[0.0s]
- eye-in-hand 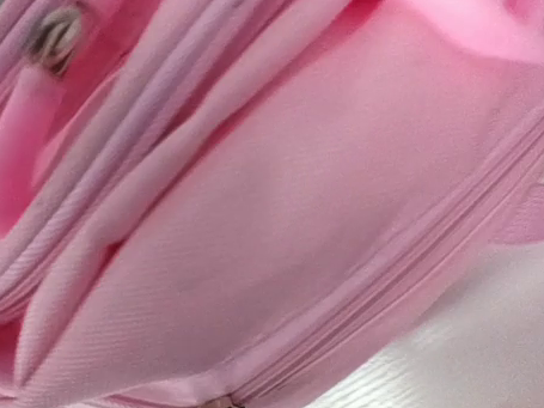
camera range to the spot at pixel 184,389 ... 3.3 in
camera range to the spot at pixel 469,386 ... 5.1 in
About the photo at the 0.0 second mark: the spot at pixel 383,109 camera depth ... 3.5 in
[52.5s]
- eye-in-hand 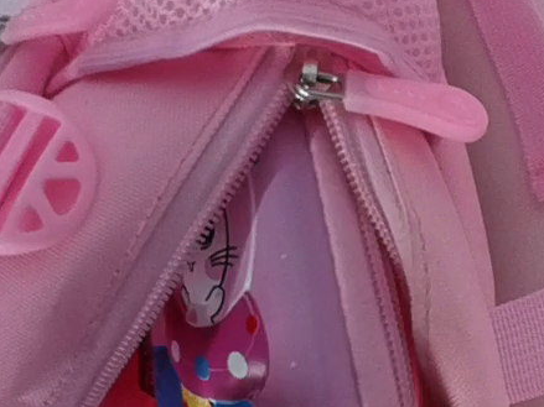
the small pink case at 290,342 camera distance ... 3.2 in
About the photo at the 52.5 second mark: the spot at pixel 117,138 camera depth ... 3.8 in
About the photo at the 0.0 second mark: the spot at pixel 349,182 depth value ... 3.5 in
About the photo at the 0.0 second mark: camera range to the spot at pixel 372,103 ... 3.5 in
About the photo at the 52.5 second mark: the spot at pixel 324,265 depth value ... 3.2 in
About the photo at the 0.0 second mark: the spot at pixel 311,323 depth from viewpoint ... 3.6 in
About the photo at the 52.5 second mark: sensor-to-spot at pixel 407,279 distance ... 3.1 in
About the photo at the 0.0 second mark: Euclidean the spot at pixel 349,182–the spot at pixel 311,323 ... 1.3 in
